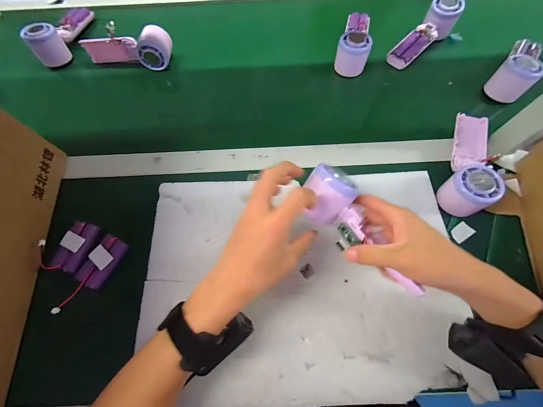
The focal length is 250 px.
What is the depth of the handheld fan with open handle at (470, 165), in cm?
35.6
